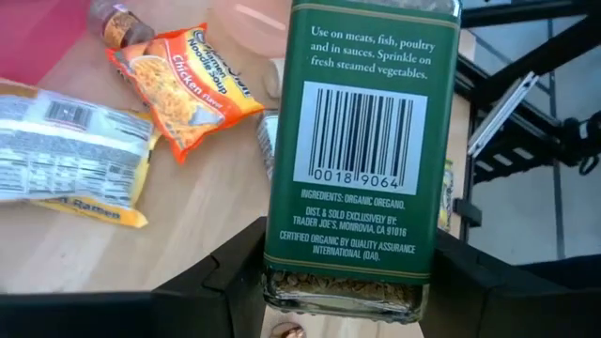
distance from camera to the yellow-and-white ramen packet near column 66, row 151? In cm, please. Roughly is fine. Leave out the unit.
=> 24
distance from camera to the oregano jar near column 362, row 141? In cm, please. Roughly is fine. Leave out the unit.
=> 7
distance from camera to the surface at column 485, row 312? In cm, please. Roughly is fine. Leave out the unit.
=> 6
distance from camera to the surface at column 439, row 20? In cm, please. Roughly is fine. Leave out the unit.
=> 7
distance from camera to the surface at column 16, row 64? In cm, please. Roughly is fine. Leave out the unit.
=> 26
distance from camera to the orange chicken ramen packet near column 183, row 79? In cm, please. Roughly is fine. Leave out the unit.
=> 31
